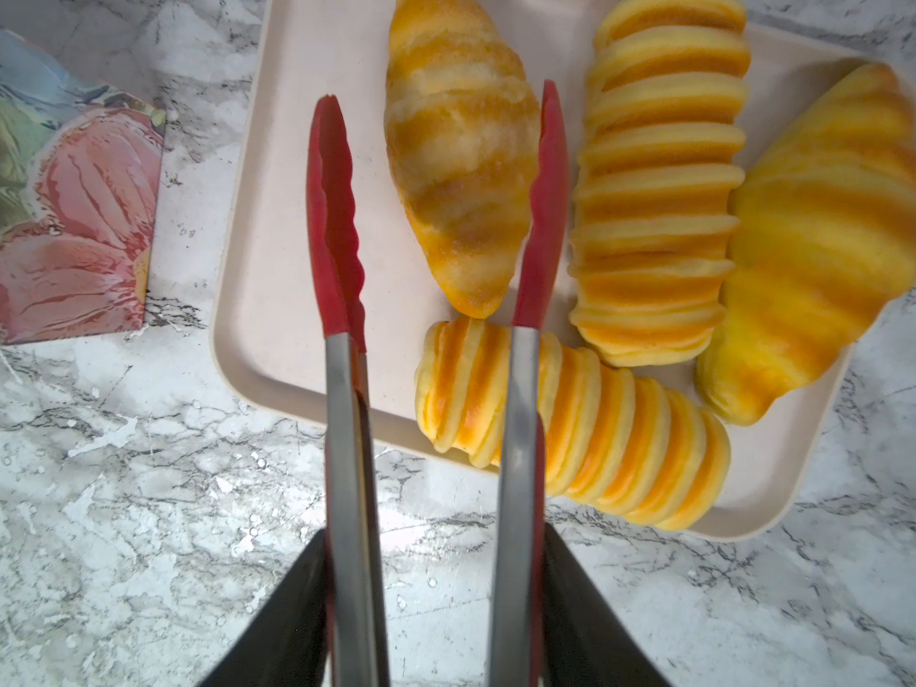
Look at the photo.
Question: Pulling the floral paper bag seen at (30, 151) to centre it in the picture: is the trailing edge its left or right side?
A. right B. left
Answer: B.

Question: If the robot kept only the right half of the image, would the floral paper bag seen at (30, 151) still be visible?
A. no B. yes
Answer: A.

